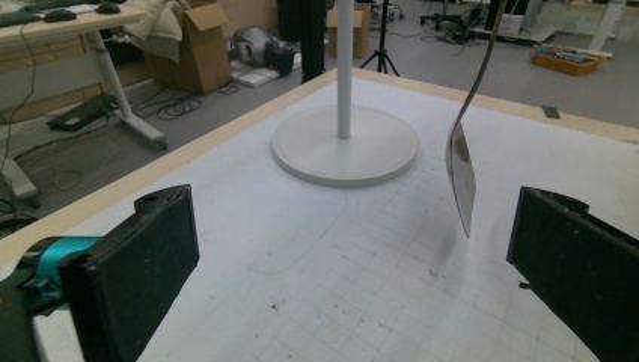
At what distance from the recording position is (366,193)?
0.392m

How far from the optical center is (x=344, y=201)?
38.3 centimetres

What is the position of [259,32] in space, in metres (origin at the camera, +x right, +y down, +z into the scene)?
(-0.444, -1.104, 2.427)

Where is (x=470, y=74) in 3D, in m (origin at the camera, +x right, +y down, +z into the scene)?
(1.169, -0.820, 2.516)

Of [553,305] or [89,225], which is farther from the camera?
[89,225]

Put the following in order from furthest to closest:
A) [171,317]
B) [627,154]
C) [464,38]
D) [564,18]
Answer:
[564,18]
[464,38]
[627,154]
[171,317]

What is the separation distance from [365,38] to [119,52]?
1.868 meters

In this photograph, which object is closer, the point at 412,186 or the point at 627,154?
the point at 412,186

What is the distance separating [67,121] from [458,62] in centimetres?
283.1

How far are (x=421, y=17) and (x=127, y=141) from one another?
11.398ft

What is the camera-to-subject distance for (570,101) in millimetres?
2109

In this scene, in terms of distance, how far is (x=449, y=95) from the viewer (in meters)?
0.640

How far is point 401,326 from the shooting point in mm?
262

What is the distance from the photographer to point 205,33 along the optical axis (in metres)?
2.042

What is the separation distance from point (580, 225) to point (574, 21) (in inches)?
188.77

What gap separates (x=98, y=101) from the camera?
203.7 centimetres

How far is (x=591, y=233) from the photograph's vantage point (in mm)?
66
